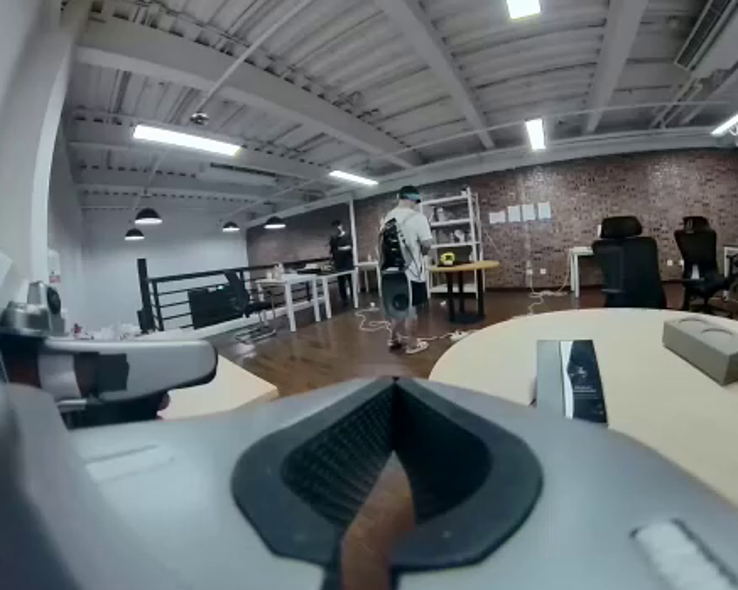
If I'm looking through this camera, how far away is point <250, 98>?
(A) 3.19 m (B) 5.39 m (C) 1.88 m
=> (C) 1.88 m
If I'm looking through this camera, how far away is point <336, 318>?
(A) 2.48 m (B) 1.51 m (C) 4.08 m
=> (C) 4.08 m
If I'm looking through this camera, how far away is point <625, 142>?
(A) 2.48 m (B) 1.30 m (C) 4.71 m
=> (A) 2.48 m
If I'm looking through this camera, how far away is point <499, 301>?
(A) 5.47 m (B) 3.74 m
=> (B) 3.74 m
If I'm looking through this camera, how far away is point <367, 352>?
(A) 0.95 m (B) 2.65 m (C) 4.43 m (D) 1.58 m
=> (B) 2.65 m
